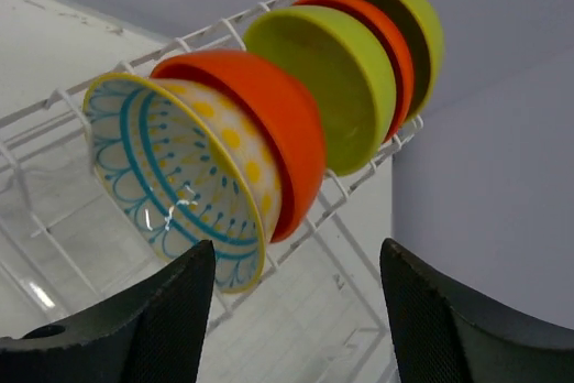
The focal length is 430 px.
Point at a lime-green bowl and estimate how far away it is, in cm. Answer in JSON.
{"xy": [322, 46], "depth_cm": 26.2}
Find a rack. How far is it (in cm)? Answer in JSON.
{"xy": [300, 364], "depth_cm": 54.1}
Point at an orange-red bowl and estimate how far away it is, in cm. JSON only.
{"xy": [356, 8], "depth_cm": 26.2}
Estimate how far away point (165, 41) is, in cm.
54.7
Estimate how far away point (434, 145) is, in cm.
71.6
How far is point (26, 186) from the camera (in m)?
0.42
